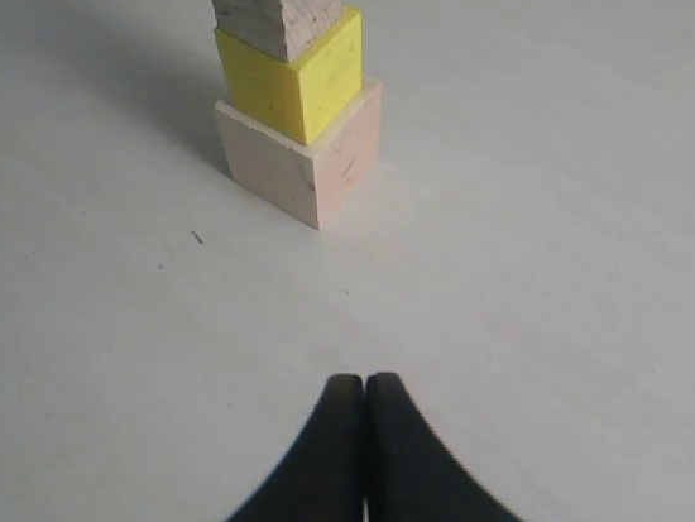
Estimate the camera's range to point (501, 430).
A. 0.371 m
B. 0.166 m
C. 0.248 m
A
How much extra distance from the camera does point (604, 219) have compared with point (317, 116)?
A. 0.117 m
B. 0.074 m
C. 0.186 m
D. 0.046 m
B
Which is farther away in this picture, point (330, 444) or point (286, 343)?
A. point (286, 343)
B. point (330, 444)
A
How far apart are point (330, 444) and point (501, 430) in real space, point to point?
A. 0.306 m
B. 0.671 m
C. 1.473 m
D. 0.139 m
A
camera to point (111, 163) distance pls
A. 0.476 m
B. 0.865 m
A
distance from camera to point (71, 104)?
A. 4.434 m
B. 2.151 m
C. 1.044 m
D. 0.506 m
D
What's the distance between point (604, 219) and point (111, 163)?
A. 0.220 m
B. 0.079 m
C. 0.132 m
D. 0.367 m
D
